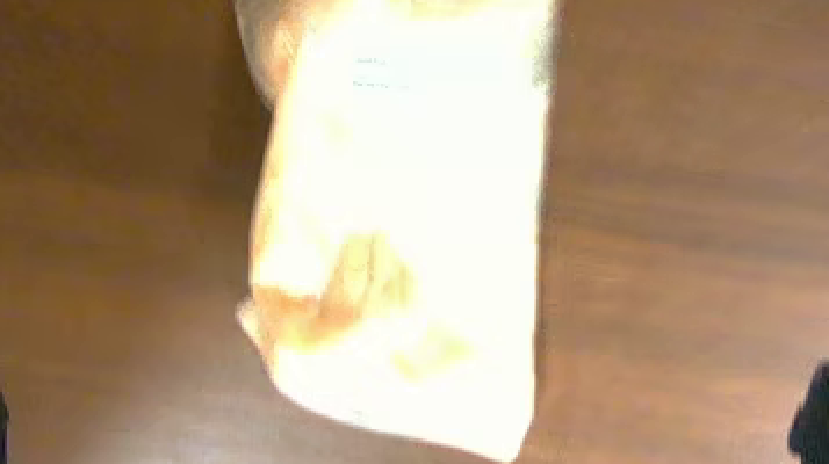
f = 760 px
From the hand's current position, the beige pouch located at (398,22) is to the left.
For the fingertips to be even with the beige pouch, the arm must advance 9.5 in.
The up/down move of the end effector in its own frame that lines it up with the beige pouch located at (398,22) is 0.9 in down.
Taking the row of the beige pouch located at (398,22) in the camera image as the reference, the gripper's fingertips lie below it.
